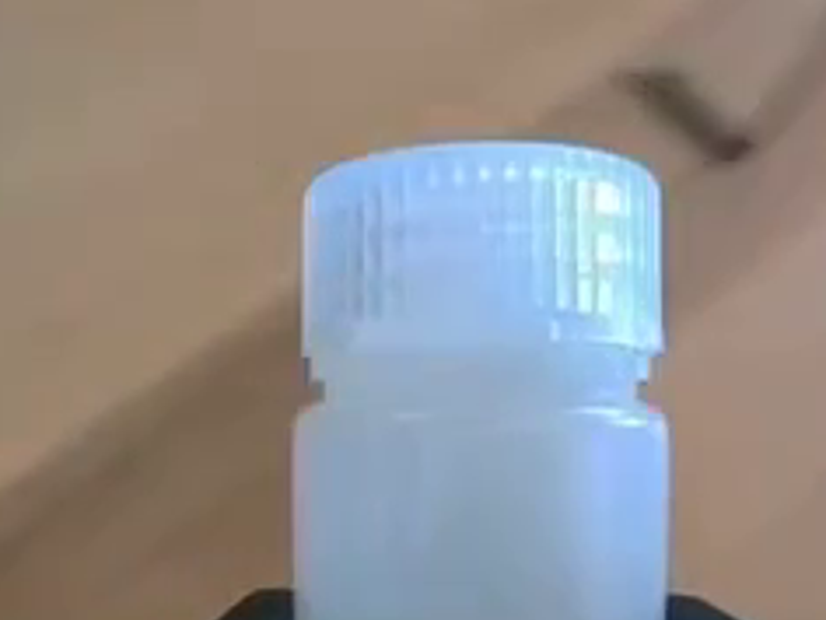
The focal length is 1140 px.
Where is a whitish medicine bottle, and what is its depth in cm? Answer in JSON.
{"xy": [481, 432], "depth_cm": 8.7}
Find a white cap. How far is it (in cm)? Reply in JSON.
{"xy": [481, 243], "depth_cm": 8.8}
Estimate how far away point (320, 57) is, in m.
0.23
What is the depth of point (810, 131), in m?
0.43
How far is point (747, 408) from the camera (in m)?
0.38
